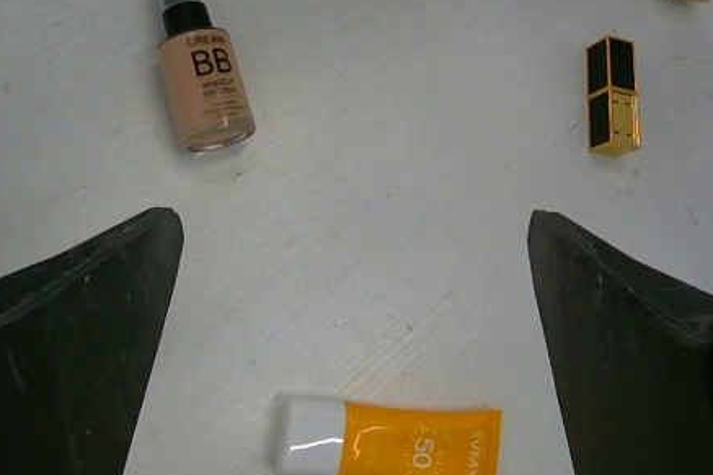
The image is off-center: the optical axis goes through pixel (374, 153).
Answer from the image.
Operator: in camera coordinates (x right, y up, z backward), what is the position of the beige bottle? use centimeters.
Robot: [-8.0, 3.2, -29.8]
Operator: Describe the orange tube's position with the gripper's fingertips as the reference point: three values x, y, z in centimeters, camera axes x right, y up, z backward.
Robot: [1.2, -12.2, -15.1]
